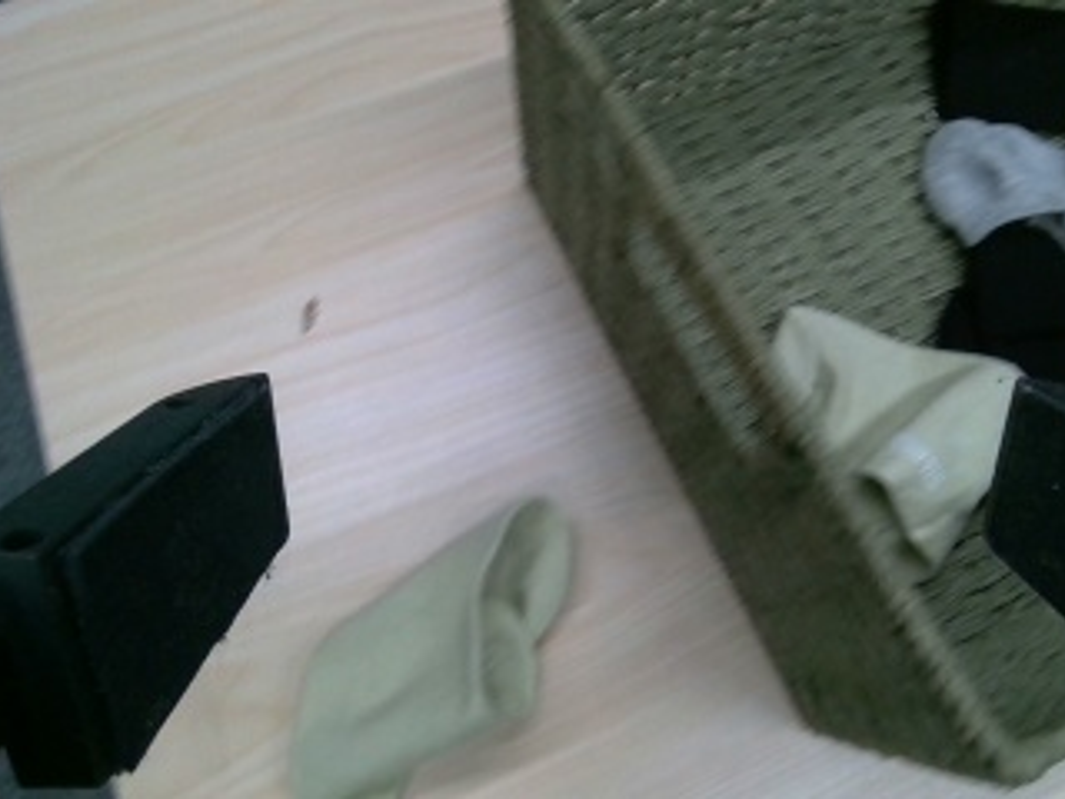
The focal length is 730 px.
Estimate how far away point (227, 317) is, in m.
0.299
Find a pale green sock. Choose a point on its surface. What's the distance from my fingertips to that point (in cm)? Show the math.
Where the fingertips would meet: at (650, 412), depth: about 11.2 cm
Pale green sock: at (437, 657), depth: about 24.5 cm
Ahead = object depth - fingertip depth = 24.5 - 11.2 = 13.3 cm
Right of the fingertips: about -6.0 cm
Down from the fingertips: about 8.5 cm
Total distance = sqrt(ahead^2 + right^2 + down^2) = sqrt(13.3^2 + (-6.0)^2 + 8.5^2) = 16.9 cm
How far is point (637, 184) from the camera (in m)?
0.202
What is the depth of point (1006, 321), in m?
0.288
